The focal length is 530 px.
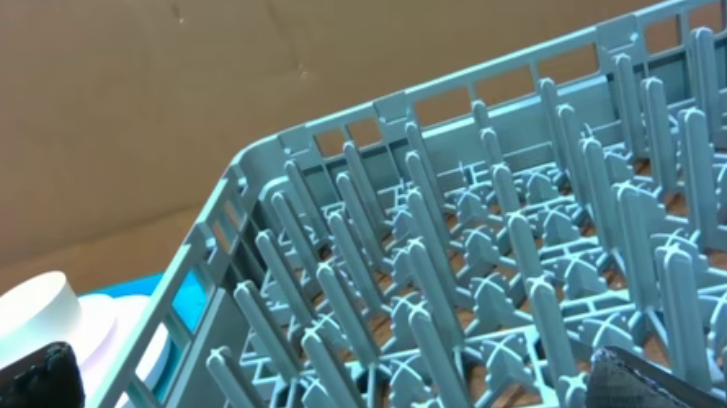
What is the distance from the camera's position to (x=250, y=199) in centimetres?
46.0

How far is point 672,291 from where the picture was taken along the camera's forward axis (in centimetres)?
21.7

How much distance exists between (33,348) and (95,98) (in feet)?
1.176

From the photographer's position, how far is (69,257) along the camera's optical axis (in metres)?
0.715

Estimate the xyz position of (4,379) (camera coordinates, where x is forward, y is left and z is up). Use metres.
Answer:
(0.074, 0.052, -0.025)

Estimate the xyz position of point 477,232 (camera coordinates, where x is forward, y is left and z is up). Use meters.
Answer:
(0.372, -0.078, -0.019)

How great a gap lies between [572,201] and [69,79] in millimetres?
576

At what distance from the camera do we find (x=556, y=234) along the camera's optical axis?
36.4cm

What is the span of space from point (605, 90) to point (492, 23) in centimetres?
15.4

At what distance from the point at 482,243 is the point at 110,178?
52.6 cm

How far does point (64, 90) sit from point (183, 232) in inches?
9.08

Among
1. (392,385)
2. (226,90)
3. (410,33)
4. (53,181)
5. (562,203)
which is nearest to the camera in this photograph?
(392,385)

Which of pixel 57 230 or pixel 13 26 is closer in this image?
pixel 13 26

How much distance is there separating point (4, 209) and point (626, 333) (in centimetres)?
80.6

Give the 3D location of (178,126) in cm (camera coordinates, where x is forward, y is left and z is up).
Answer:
(63.4, 22.7, 9.5)

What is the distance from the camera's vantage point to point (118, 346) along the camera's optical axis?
15.79 inches

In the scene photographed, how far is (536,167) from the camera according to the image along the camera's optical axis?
454mm

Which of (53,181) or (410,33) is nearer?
(410,33)

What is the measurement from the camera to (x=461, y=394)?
256 millimetres

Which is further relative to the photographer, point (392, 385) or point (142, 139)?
point (142, 139)

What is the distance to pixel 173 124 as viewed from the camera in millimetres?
633

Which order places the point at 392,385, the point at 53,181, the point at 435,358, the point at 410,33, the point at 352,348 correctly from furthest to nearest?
the point at 53,181
the point at 410,33
the point at 352,348
the point at 392,385
the point at 435,358

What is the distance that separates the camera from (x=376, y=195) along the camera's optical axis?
1.569 ft
